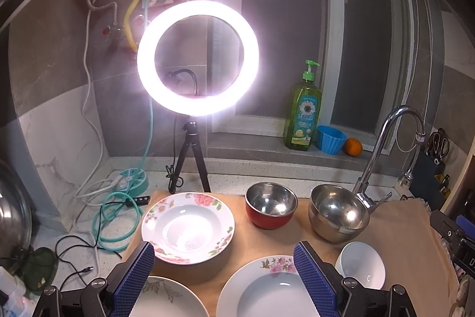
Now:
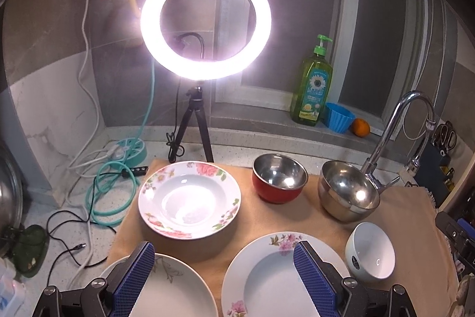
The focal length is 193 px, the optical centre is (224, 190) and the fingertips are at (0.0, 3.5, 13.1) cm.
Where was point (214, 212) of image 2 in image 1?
[210, 239]
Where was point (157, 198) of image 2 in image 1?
[159, 227]
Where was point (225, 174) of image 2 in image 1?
[220, 203]
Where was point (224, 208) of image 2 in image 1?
[219, 236]
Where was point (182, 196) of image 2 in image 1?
[181, 224]
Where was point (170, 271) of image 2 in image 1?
[171, 292]
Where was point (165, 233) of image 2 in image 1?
[166, 258]
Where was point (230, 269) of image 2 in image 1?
[224, 290]
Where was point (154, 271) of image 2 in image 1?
[156, 291]
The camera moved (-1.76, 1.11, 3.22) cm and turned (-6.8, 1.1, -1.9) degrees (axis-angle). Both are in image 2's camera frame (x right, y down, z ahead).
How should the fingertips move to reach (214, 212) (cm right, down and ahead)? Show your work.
In image 1: (210, 239)
Lens distortion: small
Corrected for the turn = (210, 239) rotated by (6.8, -1.1, 1.9) degrees = (205, 215)
Disparity in x = 205 − 214 = -9 px, too small to triangulate
Depth ≈ 32.8 cm
Right of the camera = (x − centre x) × depth ÷ focal length = (214 − 224) × 32.8 ÷ 193 = -1.7 cm
Down from the camera = (y − centre y) × depth ÷ focal length = (212 − 190) × 32.8 ÷ 193 = 3.7 cm
Offset = (right, down, depth) − fingertips = (-1.7, 3.7, 32.8) − (0.0, 3.5, 13.1) = (-1.7, 0.2, 19.7) cm
Between the fingers? no
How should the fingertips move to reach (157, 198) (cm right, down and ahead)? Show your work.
In image 1: (159, 227)
Lens distortion: small
Corrected for the turn = (159, 227) rotated by (6.8, -1.1, 1.9) degrees = (155, 202)
Disparity in y = 202 − 198 = 4 px, too small to triangulate
Depth ≈ 33.4 cm
Right of the camera ≈ -12.0 cm
Down from the camera ≈ 1.6 cm
Offset = (right, down, depth) − fingertips = (-12.0, 1.6, 33.4) − (0.0, 3.5, 13.1) = (-12.0, -1.9, 20.3) cm
Between the fingers? no
